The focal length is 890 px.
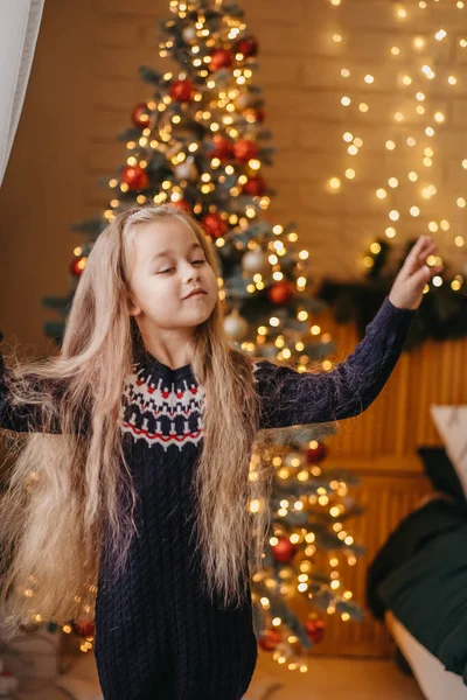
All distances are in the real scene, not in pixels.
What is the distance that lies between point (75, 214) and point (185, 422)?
1.84m

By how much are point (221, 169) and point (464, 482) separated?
1206mm

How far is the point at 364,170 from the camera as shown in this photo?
3.19 m

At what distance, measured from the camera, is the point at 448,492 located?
298 centimetres

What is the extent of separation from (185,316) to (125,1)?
2046 millimetres

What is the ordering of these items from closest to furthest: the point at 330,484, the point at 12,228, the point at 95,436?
the point at 95,436, the point at 330,484, the point at 12,228

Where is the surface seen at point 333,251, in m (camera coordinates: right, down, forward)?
(0.36, -0.35, 3.19)

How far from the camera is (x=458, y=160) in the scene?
320 cm

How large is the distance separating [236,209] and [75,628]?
1237 millimetres

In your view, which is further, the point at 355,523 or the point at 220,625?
the point at 355,523

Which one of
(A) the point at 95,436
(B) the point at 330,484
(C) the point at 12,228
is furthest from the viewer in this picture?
(C) the point at 12,228

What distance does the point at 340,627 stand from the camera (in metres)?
3.18

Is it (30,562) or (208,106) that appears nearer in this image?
(30,562)

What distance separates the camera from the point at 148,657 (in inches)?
56.2

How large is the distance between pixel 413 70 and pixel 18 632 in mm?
2270

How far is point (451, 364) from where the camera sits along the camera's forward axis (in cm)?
319

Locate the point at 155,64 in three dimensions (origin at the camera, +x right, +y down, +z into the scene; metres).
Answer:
(-0.27, -0.98, 3.07)

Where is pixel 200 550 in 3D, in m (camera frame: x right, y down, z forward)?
(-0.05, 0.33, 1.46)

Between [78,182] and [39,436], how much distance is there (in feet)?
5.70

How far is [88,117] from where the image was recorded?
3.10 m

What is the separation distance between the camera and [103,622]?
4.81ft

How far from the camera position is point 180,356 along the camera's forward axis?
149 cm

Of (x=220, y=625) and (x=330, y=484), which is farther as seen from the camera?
(x=330, y=484)
